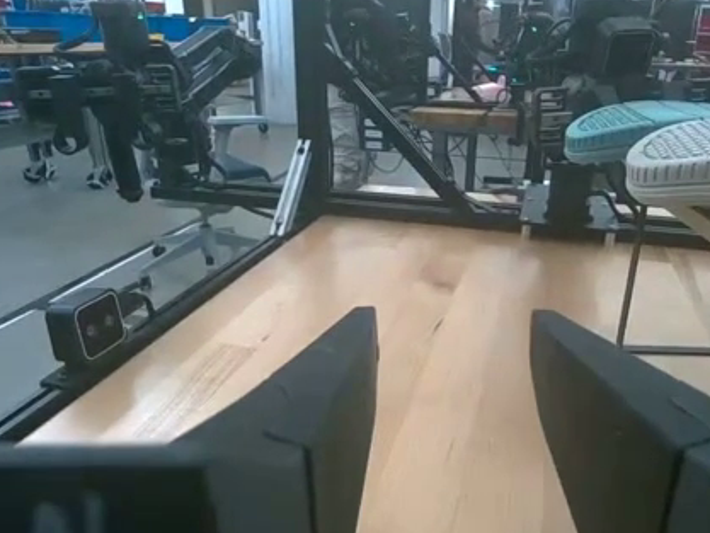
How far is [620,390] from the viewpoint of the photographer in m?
0.069

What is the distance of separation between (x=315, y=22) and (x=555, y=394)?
0.716 meters

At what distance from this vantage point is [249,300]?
1.833ft

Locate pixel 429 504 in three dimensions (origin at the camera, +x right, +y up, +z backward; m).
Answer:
(0.042, -0.132, -0.308)

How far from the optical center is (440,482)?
324 millimetres

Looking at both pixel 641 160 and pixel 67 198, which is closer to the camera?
pixel 641 160

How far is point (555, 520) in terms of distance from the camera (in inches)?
11.51

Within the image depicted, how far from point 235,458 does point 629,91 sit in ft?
1.907

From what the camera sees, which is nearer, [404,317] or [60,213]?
[404,317]

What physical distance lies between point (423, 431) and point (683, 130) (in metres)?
0.237

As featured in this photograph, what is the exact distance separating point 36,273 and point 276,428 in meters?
2.979

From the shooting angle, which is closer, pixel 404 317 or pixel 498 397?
pixel 498 397

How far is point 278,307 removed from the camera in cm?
54.4

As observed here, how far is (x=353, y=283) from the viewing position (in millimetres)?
593

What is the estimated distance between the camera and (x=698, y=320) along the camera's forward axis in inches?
19.32

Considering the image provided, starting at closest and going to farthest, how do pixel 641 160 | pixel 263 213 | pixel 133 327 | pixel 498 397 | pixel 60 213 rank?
pixel 641 160, pixel 498 397, pixel 133 327, pixel 263 213, pixel 60 213

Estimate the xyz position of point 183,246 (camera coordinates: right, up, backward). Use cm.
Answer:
(-82.9, 10.0, -278.2)

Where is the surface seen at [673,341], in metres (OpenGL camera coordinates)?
(0.275, -0.065, -0.458)

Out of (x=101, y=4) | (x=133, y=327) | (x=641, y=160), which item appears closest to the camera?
(x=641, y=160)

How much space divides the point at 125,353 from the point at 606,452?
0.446 m

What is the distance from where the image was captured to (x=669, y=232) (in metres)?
0.672

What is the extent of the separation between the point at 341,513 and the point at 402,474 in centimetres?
27.4

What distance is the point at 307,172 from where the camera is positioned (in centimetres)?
79.0
